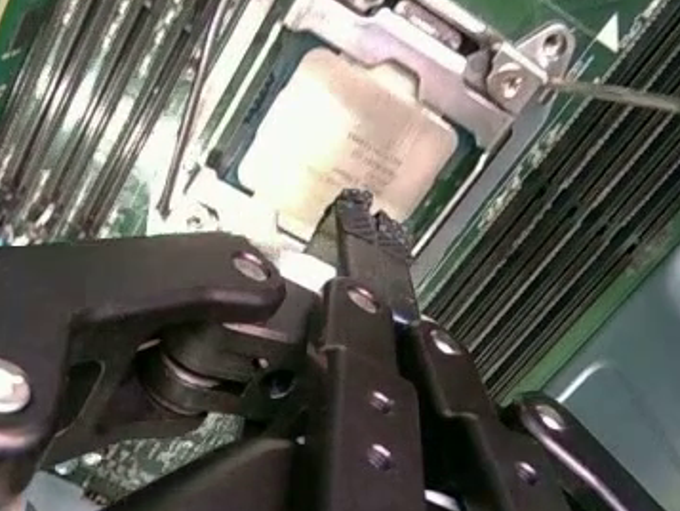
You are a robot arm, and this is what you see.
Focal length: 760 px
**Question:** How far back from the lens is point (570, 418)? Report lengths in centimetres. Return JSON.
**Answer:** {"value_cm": 12.4}

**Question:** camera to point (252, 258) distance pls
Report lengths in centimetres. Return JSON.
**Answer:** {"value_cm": 11.6}

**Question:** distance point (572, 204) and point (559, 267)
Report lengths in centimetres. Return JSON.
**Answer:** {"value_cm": 1.8}

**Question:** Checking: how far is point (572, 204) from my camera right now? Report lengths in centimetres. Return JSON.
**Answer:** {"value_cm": 20.0}

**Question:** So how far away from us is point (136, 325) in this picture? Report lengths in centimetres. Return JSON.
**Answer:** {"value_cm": 9.3}

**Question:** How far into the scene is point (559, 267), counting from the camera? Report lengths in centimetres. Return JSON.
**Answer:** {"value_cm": 20.8}

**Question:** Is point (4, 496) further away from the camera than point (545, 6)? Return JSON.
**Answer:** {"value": false}

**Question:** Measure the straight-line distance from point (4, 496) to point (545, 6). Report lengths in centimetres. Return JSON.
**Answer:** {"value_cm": 15.7}

